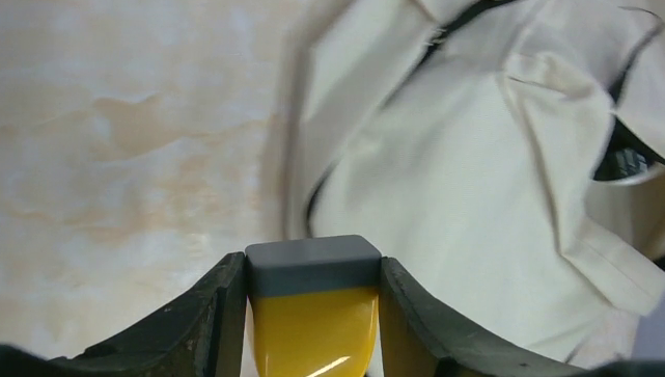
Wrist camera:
the spot at pixel <338, 8> z distance from camera = 282 mm
the spot at pixel <658, 46> vs the spot at pixel <427, 156> depth delta = 42 mm
camera-nearest of the spot at pixel <664, 84> and the spot at pixel <22, 220> = The spot at pixel <22, 220>
